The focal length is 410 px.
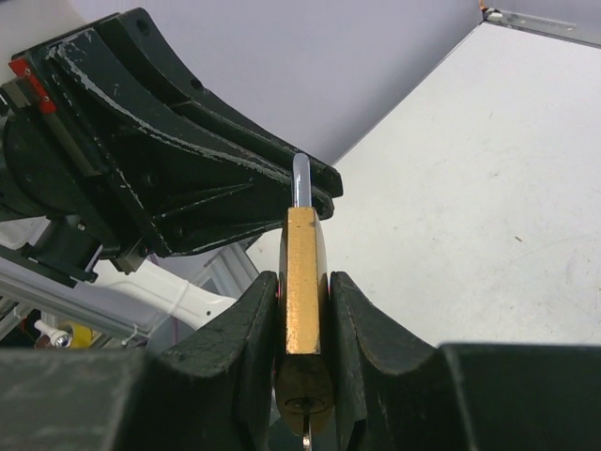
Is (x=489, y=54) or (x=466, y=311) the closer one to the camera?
(x=466, y=311)

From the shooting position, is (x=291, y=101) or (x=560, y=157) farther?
(x=291, y=101)

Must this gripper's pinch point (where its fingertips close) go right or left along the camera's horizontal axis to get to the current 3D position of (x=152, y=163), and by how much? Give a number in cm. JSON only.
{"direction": "left", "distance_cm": 6.2}

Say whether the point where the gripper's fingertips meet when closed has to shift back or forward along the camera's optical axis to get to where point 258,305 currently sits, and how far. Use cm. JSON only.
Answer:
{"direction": "back", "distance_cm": 4.7}

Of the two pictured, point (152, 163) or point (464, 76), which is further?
point (464, 76)

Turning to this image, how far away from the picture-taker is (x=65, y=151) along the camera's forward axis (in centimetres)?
15.6

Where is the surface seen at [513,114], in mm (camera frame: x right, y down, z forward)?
(365, -191, 686)

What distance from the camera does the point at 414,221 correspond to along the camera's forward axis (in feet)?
2.240

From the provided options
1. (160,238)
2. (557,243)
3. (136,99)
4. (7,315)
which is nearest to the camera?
(136,99)

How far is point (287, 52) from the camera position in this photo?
72.6 cm

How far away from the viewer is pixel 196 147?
0.161 metres

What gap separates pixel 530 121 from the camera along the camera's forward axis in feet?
2.169

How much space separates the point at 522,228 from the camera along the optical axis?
0.580 m

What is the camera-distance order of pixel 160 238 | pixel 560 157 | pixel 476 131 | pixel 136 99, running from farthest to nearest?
1. pixel 476 131
2. pixel 560 157
3. pixel 160 238
4. pixel 136 99

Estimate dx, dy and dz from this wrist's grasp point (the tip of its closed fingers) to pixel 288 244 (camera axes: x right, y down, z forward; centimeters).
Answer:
(-0.4, -1.3, -3.1)

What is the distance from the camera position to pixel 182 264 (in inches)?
34.37

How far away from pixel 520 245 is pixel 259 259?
477 mm

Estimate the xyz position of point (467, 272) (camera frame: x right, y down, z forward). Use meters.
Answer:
(0.245, 0.068, 0.591)

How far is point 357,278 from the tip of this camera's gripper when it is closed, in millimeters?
550

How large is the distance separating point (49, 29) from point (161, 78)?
1.62 inches

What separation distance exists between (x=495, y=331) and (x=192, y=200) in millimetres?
489

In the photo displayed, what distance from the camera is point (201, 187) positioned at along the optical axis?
176mm

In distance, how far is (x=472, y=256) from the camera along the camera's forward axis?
1.963 feet

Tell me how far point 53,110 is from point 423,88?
807mm

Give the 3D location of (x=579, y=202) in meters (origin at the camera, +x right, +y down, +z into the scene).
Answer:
(0.391, -0.032, 0.555)

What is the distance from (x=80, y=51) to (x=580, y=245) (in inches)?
23.52

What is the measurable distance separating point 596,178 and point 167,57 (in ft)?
2.006
